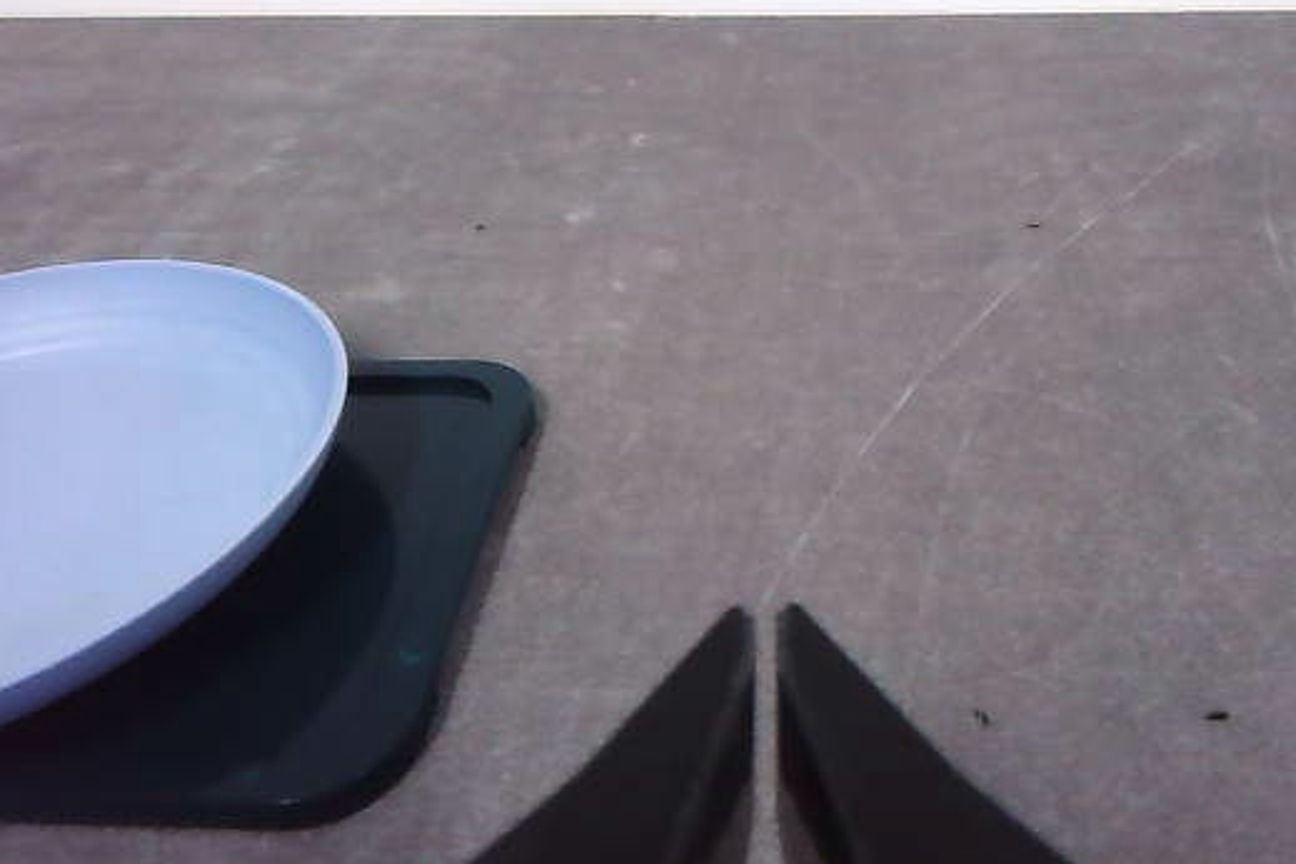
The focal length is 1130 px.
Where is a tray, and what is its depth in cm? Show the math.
Pixel: (363, 648)
Edges: (104, 826), (538, 420)
Span in the image = √((538 − 104)² + (826 − 420)²) = 594 px
True span ≈ 15.2 cm
Distance = focal length × true span / span in the image = 1130 × 15.2 / 594 = 28.9 cm
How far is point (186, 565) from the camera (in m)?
0.288
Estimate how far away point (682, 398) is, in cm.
36.2
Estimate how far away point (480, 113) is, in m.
0.568
